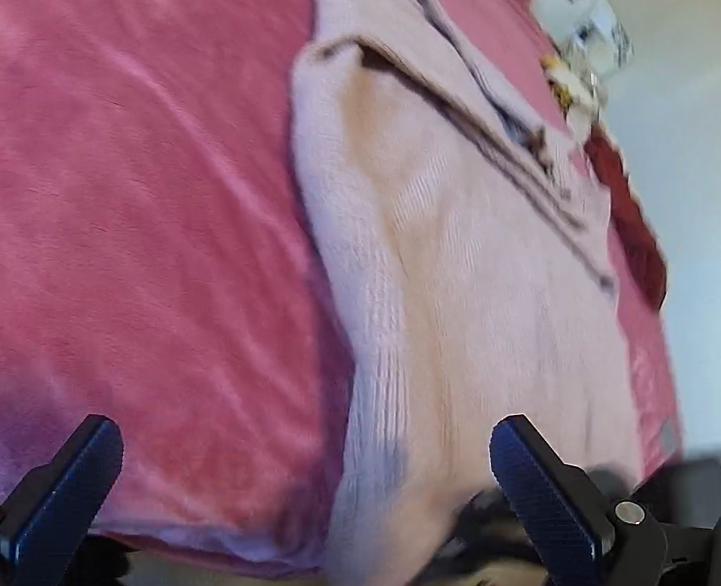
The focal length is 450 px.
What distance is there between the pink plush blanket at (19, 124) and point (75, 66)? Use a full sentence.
The distance separating the pink plush blanket at (19, 124) and point (75, 66) is roughly 4.0 cm.

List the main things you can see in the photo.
Knit garment, plush cover, dark red item, gripper fingers

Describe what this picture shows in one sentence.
A pale pink ribbed knit garment lies on a deeper pink plush cover, with a dark red item and some blurry objects beyond it and two gripper fingers at the bottom of the view.

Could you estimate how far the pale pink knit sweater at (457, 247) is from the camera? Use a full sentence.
The depth of the pale pink knit sweater at (457, 247) is 26.7 cm.

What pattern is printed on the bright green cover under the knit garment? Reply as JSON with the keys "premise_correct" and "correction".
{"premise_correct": false, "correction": "The cover under the knit garment is pink, not green, and it looks plain with no printed pattern."}

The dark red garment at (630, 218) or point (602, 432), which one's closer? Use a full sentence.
Of point (602, 432) and the dark red garment at (630, 218), the camera is closer to point (602, 432).

